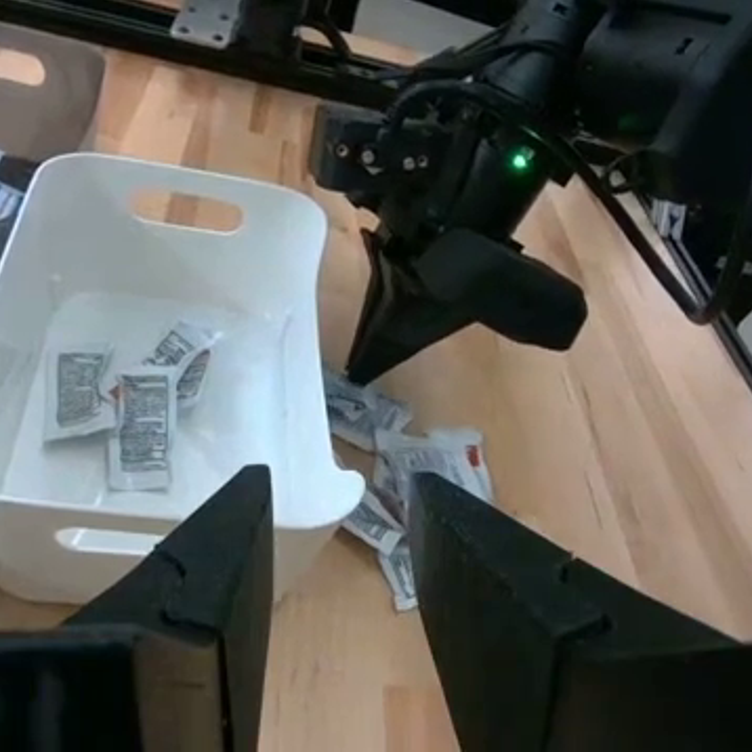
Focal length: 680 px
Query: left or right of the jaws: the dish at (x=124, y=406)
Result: Left, judging by the image.
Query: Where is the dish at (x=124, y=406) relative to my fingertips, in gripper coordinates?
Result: It's 85 mm to the left, 62 mm down and 193 mm forward.
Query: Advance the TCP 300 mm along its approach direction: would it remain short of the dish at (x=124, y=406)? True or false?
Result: False
